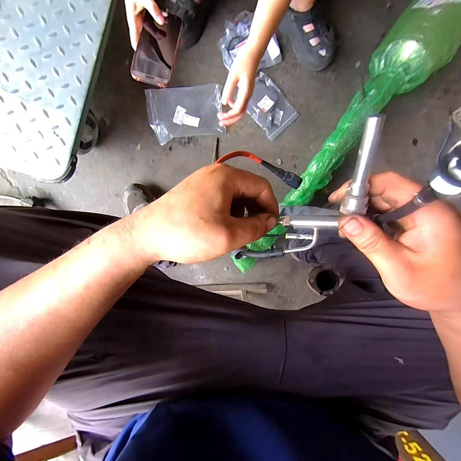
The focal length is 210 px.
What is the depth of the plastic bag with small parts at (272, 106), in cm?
69.4
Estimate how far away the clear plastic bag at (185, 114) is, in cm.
66.2
